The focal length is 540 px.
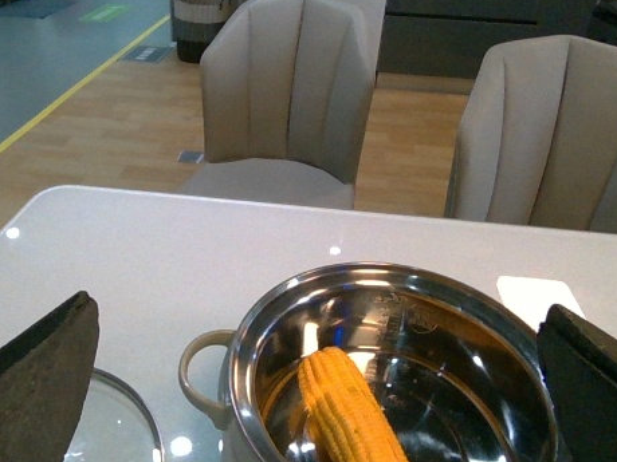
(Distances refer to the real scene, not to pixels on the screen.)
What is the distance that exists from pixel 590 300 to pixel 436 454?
0.371 m

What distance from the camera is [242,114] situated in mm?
1491

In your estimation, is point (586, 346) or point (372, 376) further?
point (372, 376)

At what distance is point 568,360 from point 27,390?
8.6 centimetres

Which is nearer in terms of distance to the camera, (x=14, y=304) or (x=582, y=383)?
(x=582, y=383)

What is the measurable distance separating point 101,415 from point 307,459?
0.661ft

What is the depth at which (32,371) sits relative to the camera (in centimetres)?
7.5

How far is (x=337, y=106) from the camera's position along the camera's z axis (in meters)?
1.404

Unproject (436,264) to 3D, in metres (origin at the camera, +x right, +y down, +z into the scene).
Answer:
(0.168, 0.043, 0.726)

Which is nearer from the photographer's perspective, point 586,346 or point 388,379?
point 586,346

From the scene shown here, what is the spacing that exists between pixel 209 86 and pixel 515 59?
0.754 m

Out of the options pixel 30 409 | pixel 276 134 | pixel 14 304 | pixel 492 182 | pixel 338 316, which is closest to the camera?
pixel 30 409

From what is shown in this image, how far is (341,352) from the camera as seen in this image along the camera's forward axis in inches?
16.75

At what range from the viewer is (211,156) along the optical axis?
1.523 metres

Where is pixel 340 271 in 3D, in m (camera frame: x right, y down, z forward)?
(0.025, 0.033, 0.450)

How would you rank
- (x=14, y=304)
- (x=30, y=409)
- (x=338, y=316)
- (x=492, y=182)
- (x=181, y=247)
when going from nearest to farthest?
(x=30, y=409)
(x=338, y=316)
(x=14, y=304)
(x=181, y=247)
(x=492, y=182)

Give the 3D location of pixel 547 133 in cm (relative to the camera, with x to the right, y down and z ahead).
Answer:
(50.0, -20.6, 114.9)

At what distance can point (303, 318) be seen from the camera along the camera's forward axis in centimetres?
43.4

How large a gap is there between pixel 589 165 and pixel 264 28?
834mm

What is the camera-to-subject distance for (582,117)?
44.48 inches

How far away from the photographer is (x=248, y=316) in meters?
0.402

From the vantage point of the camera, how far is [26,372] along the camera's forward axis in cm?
7.4

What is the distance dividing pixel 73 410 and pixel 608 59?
1245 millimetres
